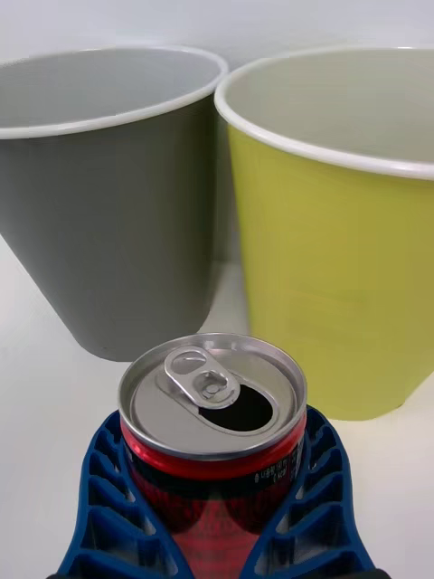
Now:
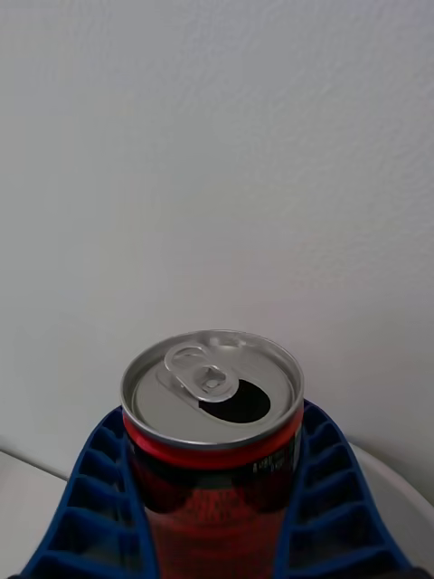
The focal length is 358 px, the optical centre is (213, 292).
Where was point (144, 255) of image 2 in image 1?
out of view
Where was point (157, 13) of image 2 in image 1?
out of view
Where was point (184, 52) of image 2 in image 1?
out of view
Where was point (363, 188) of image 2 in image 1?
out of view
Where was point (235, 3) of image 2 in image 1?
out of view
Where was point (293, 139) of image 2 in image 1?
out of view
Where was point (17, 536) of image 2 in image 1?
out of view
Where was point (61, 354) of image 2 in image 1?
out of view
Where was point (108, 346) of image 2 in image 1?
out of view
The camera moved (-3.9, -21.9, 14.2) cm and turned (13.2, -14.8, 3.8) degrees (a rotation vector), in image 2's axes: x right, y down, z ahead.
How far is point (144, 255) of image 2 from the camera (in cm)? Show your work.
Match in image 1: out of view, so can't triangulate
Depth: about 22.1 cm
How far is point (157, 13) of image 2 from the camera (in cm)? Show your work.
Match in image 1: out of view, so can't triangulate
Depth: about 15.1 cm
